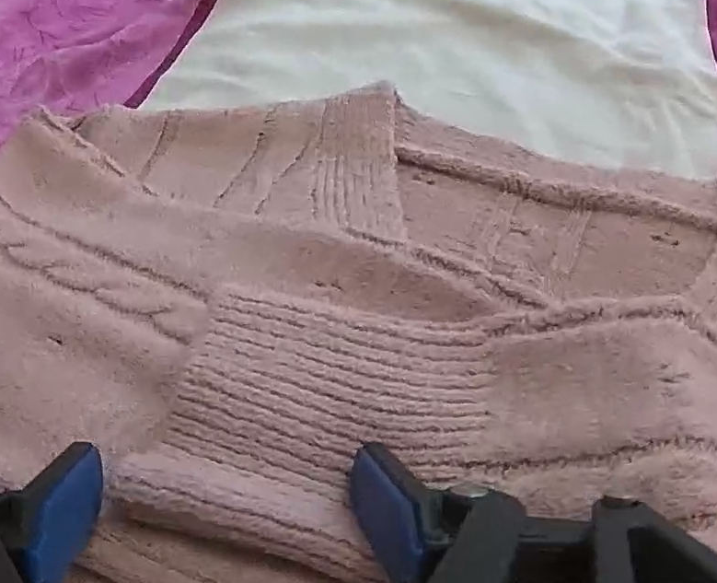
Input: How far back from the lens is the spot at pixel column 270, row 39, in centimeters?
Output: 35.3 centimeters
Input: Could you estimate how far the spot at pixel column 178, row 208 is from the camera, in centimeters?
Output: 24.5 centimeters
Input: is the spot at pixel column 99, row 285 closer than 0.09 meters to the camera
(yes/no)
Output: no
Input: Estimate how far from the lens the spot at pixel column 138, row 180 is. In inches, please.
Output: 10.9 inches
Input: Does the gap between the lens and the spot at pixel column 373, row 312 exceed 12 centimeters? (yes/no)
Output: yes
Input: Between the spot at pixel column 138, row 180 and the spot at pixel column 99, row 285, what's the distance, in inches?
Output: 3.2 inches
